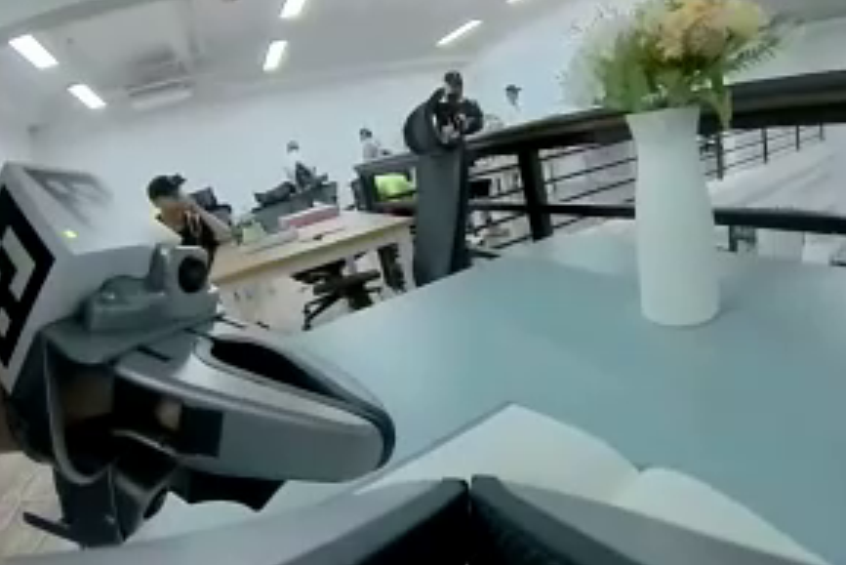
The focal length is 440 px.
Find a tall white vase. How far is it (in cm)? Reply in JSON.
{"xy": [674, 232], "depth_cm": 44.8}
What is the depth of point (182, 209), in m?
2.294
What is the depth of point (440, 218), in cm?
122.8
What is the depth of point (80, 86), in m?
3.914
